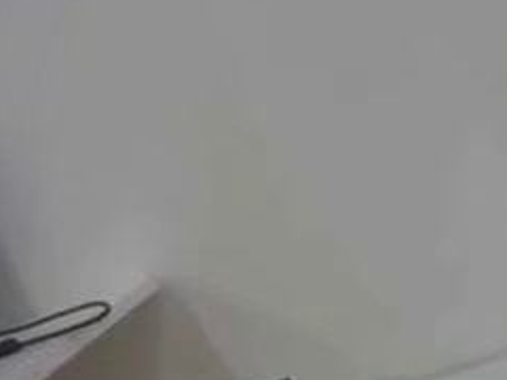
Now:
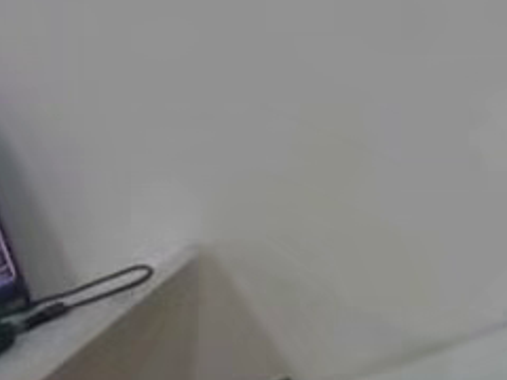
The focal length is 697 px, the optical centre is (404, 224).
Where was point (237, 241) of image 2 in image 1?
[199, 276]
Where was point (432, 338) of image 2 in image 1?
[394, 378]
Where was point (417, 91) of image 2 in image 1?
[384, 131]
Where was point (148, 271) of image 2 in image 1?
[106, 307]
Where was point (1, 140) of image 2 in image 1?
out of view
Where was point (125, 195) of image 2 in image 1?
[86, 226]
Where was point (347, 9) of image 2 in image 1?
[317, 48]
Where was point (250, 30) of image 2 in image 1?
[218, 65]
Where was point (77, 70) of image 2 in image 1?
[40, 99]
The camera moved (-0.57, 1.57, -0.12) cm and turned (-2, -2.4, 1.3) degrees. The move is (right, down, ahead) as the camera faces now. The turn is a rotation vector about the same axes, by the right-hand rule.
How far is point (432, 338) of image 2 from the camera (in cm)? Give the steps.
In image 1: (394, 378)
Lens distortion: small
With the camera's turn undone = (394, 378) rotated by (2, 2.4, -1.3) degrees = (426, 353)
Parallax in y = 353 - 338 = 15 px
Pixels from centre = 353 - 224 = 129 px
Depth = (focal length × move down - pixels from centre × move ahead) / parallax = (697 × 1.57 - 129 × (-0.12)) / 15 = (1094.29 - (-15.48)) / 15 = 1109.77 / 15 = 74.0 cm
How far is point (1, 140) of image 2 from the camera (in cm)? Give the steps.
In image 1: out of view, so can't triangulate
Estimated depth ≈ 75.0 cm
